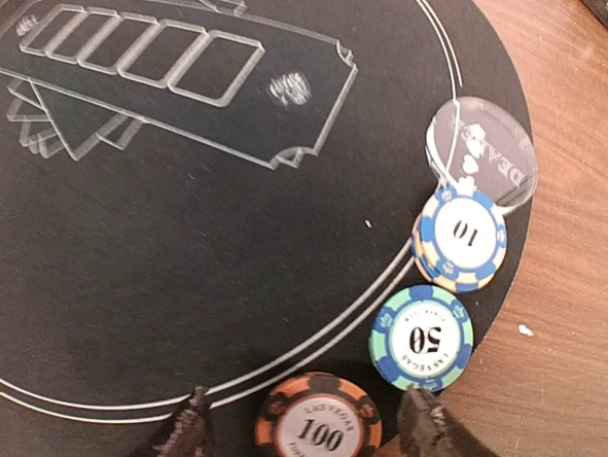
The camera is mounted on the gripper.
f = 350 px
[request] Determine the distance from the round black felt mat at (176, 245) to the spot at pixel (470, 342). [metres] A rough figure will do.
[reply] About 0.12 m.
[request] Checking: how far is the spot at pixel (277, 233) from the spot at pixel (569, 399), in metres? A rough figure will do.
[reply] About 0.16 m.
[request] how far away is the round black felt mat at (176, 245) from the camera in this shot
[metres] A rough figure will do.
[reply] About 0.13 m.
